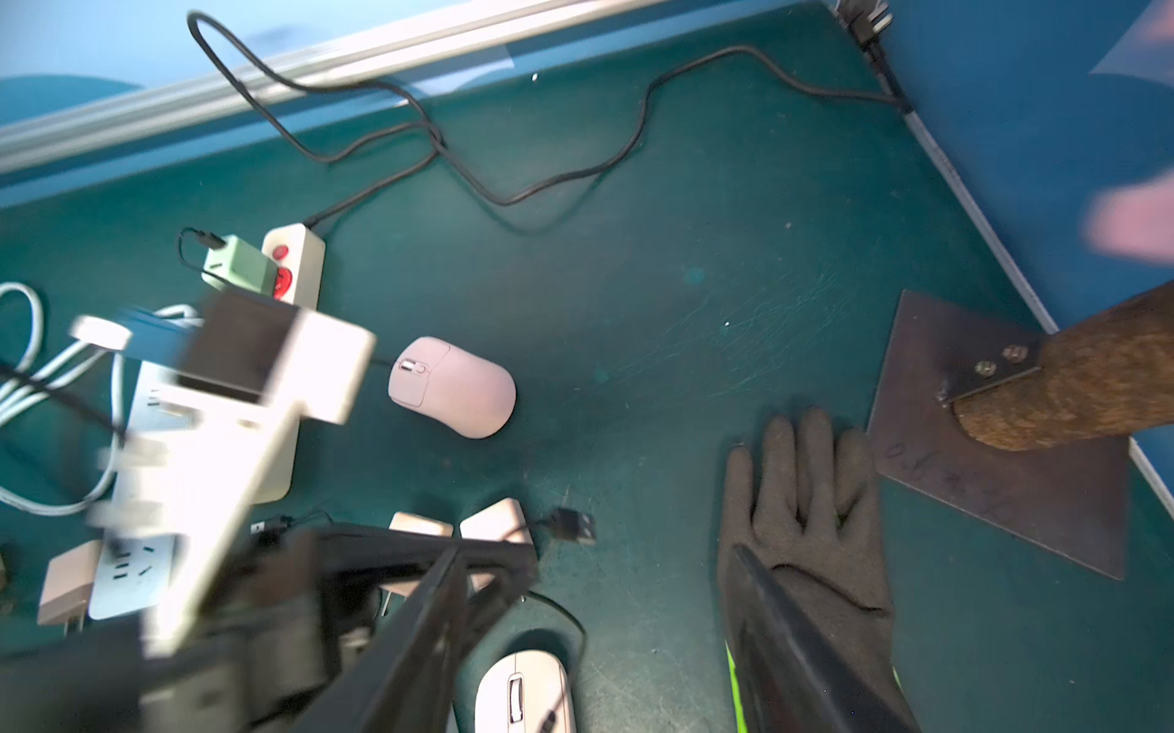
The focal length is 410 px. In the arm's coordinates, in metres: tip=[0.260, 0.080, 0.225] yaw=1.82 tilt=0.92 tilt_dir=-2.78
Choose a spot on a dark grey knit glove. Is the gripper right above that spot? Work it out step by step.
Dark grey knit glove: pixel (806, 507)
Going straight down, the gripper lands at: (642, 567)
Offset right in the image ≈ 0.111 m
Offset up in the image ≈ 0.034 m
Image right, in the arm's axes = (cos(yaw), sin(yaw)) = (cos(1.82), sin(1.82)) = (-0.247, 0.969)
Image up, in the arm's axes = (-sin(yaw), cos(yaw)) = (-0.969, -0.247)
Move = offset right × image right + offset up × image up = 0.111 × (-0.247, 0.969) + 0.034 × (-0.969, -0.247) = (-0.060, 0.099) m
Goal = tip + move = (0.260, 0.080) + (-0.060, 0.099) = (0.200, 0.179) m
Length of the move = √((-0.060)² + 0.099²) = 0.116 m
Lined up (within 0.02 m)? 0.116 ≥ 0.02, so no
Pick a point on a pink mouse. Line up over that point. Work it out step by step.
Pink mouse: pixel (452, 387)
Going straight down, the gripper lands at: (642, 567)
Offset right in the image ≈ -0.144 m
Offset up in the image ≈ 0.119 m
Image right, in the arm's axes = (cos(yaw), sin(yaw)) = (cos(1.82), sin(1.82)) = (-0.247, 0.969)
Image up, in the arm's axes = (-sin(yaw), cos(yaw)) = (-0.969, -0.247)
Move = offset right × image right + offset up × image up = -0.144 × (-0.247, 0.969) + 0.119 × (-0.969, -0.247) = (-0.080, -0.169) m
Goal = tip + move = (0.260, 0.080) + (-0.080, -0.169) = (0.180, -0.089) m
Length of the move = √((-0.080)² + (-0.169)²) = 0.187 m
Lined up to begin with (within 0.02 m)? 0.187 ≥ 0.02, so no
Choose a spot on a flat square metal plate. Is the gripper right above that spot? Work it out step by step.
Flat square metal plate: pixel (991, 457)
Going straight down, the gripper lands at: (642, 567)
Offset right in the image ≈ 0.241 m
Offset up in the image ≈ 0.064 m
Image right, in the arm's axes = (cos(yaw), sin(yaw)) = (cos(1.82), sin(1.82)) = (-0.247, 0.969)
Image up, in the arm's axes = (-sin(yaw), cos(yaw)) = (-0.969, -0.247)
Move = offset right × image right + offset up × image up = 0.241 × (-0.247, 0.969) + 0.064 × (-0.969, -0.247) = (-0.122, 0.218) m
Goal = tip + move = (0.260, 0.080) + (-0.122, 0.218) = (0.138, 0.298) m
Length of the move = √((-0.122)² + 0.218²) = 0.250 m
Lined up (within 0.02 m)? 0.250 ≥ 0.02, so no
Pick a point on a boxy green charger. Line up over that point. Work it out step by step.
Boxy green charger: pixel (238, 267)
Going straight down, the gripper lands at: (642, 567)
Offset right in the image ≈ -0.339 m
Offset up in the image ≈ 0.216 m
Image right, in the arm's axes = (cos(yaw), sin(yaw)) = (cos(1.82), sin(1.82)) = (-0.247, 0.969)
Image up, in the arm's axes = (-sin(yaw), cos(yaw)) = (-0.969, -0.247)
Move = offset right × image right + offset up × image up = -0.339 × (-0.247, 0.969) + 0.216 × (-0.969, -0.247) = (-0.126, -0.382) m
Goal = tip + move = (0.260, 0.080) + (-0.126, -0.382) = (0.134, -0.302) m
Length of the move = √((-0.126)² + (-0.382)²) = 0.402 m
Lined up to begin with (within 0.02 m)? 0.402 ≥ 0.02, so no
